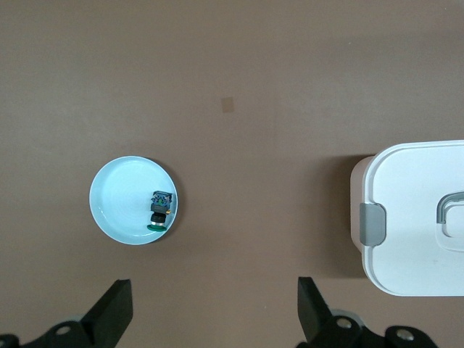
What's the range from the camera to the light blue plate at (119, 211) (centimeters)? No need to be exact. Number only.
59
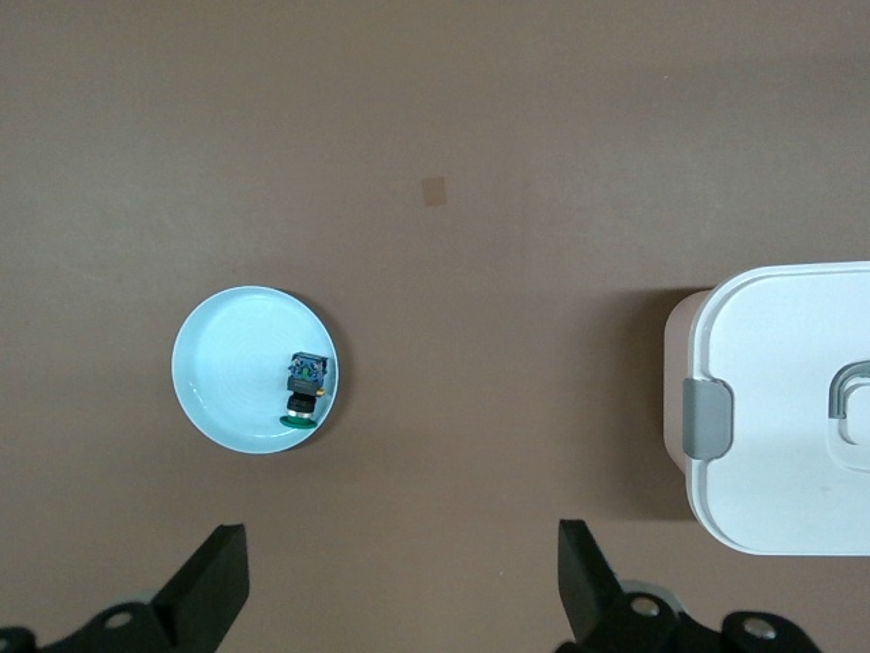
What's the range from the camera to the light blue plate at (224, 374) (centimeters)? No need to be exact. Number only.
59
